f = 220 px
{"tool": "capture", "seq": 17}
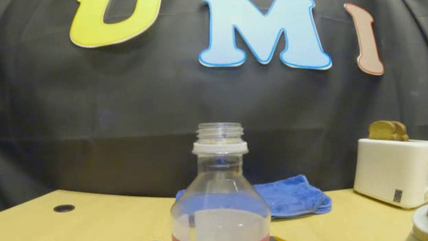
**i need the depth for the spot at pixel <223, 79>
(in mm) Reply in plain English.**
From the viewpoint of this photo, the spot at pixel <223, 79> is 543 mm away.

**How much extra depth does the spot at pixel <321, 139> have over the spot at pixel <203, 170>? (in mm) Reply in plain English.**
The depth gap between the spot at pixel <203, 170> and the farther spot at pixel <321, 139> is 407 mm.

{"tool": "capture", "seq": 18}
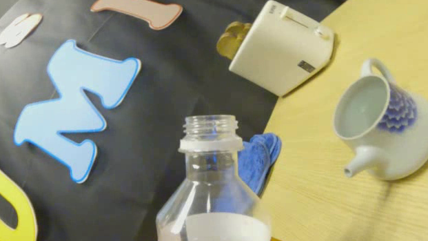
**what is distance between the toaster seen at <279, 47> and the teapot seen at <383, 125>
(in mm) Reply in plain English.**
From the toaster seen at <279, 47> to the teapot seen at <383, 125> it is 293 mm.

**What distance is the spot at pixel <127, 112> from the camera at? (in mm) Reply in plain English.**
The spot at pixel <127, 112> lies at roughly 508 mm from the camera.

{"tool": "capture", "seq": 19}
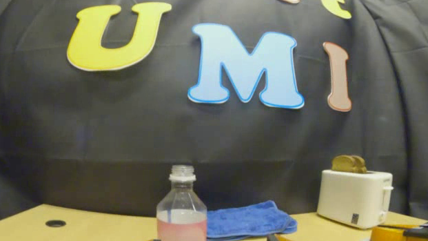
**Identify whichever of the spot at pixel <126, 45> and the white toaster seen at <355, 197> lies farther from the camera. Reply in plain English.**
Of the pair the spot at pixel <126, 45> and the white toaster seen at <355, 197>, the one farther out is the spot at pixel <126, 45>.

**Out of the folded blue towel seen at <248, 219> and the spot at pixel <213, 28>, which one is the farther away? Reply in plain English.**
Of the folded blue towel seen at <248, 219> and the spot at pixel <213, 28>, the one sitting further away is the spot at pixel <213, 28>.

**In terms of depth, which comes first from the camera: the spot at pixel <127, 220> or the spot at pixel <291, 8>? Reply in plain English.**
Of the spot at pixel <127, 220> and the spot at pixel <291, 8>, the one in front from the camera's view is the spot at pixel <127, 220>.

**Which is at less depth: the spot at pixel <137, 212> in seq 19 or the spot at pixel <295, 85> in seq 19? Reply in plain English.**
Out of the spot at pixel <137, 212> in seq 19 and the spot at pixel <295, 85> in seq 19, closest to the camera is the spot at pixel <137, 212> in seq 19.

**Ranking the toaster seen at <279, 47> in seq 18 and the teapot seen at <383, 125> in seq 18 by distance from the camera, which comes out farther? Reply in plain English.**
When the toaster seen at <279, 47> in seq 18 and the teapot seen at <383, 125> in seq 18 are compared by camera distance, the farther is the toaster.

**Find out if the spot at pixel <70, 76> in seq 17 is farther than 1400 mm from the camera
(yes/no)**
No.

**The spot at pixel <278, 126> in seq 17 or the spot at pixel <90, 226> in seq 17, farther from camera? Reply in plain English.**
Seen from the camera, of the spot at pixel <278, 126> in seq 17 and the spot at pixel <90, 226> in seq 17 the further one is the spot at pixel <278, 126> in seq 17.

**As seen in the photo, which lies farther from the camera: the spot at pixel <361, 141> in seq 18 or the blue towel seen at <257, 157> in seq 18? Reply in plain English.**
Of the spot at pixel <361, 141> in seq 18 and the blue towel seen at <257, 157> in seq 18, the one farther from the camera is the blue towel seen at <257, 157> in seq 18.

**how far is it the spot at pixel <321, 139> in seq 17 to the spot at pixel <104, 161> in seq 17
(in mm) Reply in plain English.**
The distance separating the spot at pixel <321, 139> in seq 17 and the spot at pixel <104, 161> in seq 17 is roughly 597 mm.

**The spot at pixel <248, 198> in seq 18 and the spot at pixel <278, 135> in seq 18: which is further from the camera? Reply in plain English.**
Of the pair the spot at pixel <248, 198> in seq 18 and the spot at pixel <278, 135> in seq 18, the one farther out is the spot at pixel <278, 135> in seq 18.

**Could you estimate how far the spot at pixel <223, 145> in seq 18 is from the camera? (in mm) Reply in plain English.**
The distance from the camera to the spot at pixel <223, 145> in seq 18 comes out to 103 mm.

